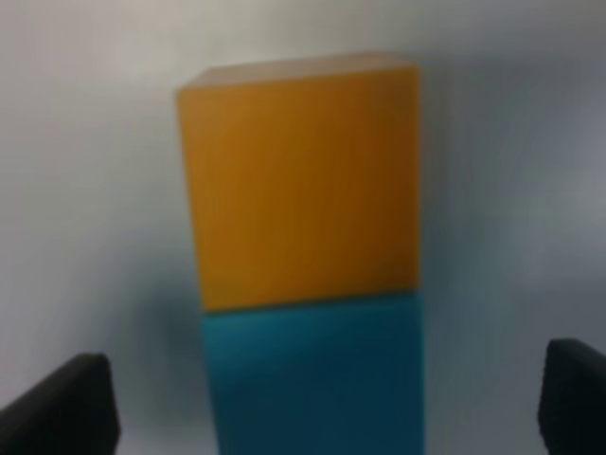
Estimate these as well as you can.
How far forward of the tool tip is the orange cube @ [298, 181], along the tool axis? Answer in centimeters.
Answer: 0.8
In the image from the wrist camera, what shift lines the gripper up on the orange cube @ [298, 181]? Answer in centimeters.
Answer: left: 0.3, then up: 3.9
